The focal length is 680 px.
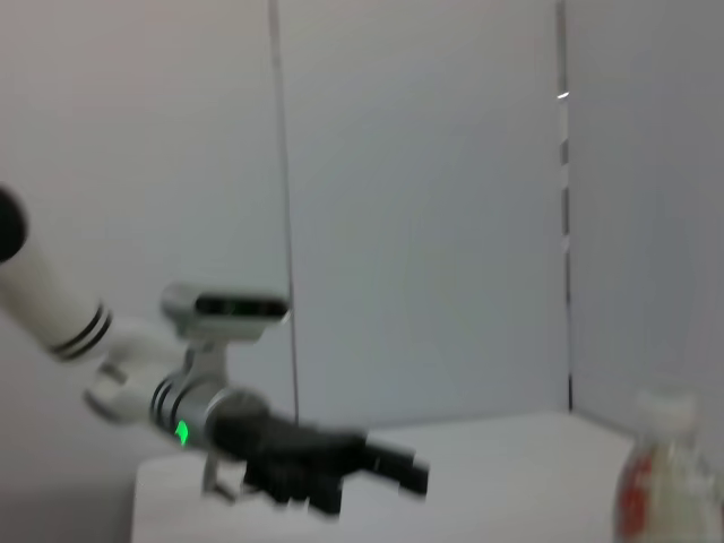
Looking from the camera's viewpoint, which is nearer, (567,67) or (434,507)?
(434,507)

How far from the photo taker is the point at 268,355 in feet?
2.857

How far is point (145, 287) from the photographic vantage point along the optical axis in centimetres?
82.1

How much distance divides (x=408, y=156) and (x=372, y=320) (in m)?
0.220

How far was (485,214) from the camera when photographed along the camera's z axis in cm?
92.8

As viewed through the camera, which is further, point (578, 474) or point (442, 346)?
point (442, 346)

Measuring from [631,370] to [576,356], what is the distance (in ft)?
0.384

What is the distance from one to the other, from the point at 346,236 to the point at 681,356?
41.7 centimetres

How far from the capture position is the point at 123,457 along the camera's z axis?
2.704 feet

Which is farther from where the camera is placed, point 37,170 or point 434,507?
point 37,170

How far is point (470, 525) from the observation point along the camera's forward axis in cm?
61.4

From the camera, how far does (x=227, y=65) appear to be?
81.8cm

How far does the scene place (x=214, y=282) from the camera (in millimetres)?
842

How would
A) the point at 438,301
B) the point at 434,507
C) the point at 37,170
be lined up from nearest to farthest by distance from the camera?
the point at 434,507 → the point at 37,170 → the point at 438,301

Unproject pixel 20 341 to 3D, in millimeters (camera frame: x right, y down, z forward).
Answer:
(-392, 77, 778)

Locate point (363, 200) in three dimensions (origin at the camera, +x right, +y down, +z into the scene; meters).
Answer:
(-0.008, -0.093, 0.879)

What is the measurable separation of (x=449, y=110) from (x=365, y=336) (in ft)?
1.039

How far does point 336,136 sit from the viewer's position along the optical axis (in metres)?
0.860

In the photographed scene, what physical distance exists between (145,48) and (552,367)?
67.7cm

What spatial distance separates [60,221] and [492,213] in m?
0.538

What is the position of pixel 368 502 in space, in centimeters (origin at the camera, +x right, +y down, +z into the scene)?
(-0.1, 22.4, 67.1)

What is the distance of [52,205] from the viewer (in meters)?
0.781

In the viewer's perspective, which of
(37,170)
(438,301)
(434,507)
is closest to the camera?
(434,507)
